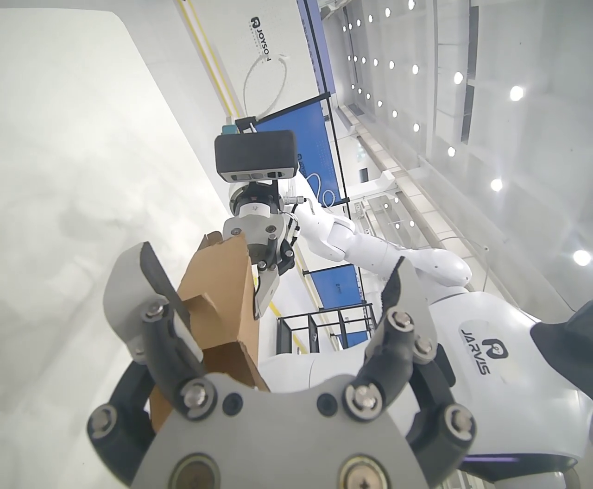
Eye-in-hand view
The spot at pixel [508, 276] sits 3.65 meters from the camera.
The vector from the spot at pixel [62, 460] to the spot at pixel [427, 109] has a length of 6.23 meters.
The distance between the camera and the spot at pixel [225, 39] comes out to 2.23 meters.
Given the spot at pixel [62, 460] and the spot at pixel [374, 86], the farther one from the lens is the spot at pixel [374, 86].
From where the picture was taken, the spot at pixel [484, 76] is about 3.13 meters away.
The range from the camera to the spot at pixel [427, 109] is 4.47 meters.
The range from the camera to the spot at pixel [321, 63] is 2.33 meters.
